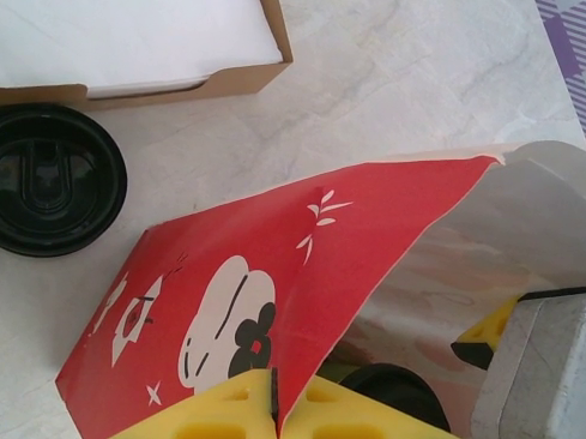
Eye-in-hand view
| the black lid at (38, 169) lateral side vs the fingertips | Left |
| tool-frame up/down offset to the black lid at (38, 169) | Down: 25 mm |
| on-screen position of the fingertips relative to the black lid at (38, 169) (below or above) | Below |
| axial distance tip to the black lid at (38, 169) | 200 mm |
